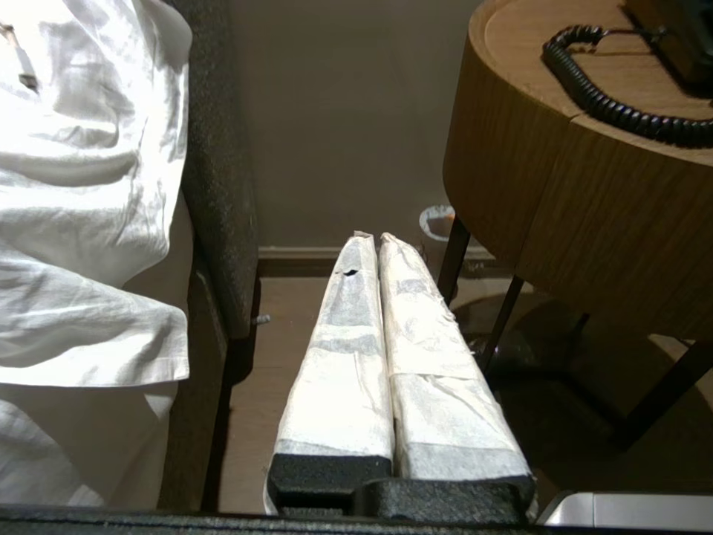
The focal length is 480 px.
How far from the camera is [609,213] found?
357 millimetres

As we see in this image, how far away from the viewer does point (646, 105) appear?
1.218 ft

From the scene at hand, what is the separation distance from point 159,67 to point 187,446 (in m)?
0.412

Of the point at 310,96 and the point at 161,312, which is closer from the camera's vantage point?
the point at 161,312

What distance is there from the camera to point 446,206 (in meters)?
0.956

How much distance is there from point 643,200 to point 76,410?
1.309ft

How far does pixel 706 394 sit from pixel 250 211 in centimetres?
87.8

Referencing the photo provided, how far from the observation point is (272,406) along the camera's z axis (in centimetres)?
85.2

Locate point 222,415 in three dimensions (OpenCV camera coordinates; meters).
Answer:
(-0.238, 0.262, 0.833)

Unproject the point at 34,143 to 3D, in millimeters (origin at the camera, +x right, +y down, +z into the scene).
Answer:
(-197, -76, 282)

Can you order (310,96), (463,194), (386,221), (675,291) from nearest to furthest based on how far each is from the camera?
(675,291)
(463,194)
(310,96)
(386,221)

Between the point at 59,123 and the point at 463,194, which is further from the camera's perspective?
the point at 463,194

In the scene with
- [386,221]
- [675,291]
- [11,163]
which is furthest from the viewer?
[386,221]

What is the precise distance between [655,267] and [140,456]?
0.426 m

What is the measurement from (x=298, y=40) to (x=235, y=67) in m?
0.102

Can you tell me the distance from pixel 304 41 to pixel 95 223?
0.509 metres

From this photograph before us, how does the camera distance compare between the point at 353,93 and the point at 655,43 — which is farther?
the point at 353,93

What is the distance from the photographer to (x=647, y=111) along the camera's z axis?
1.188 ft

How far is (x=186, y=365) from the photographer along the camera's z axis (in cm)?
31.6

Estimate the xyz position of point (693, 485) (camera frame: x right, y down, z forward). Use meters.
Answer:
(0.532, 0.346, 0.779)

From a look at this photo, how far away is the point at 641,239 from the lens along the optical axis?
1.168 ft

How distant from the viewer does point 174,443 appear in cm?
50.0

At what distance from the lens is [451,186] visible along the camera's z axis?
0.521 meters
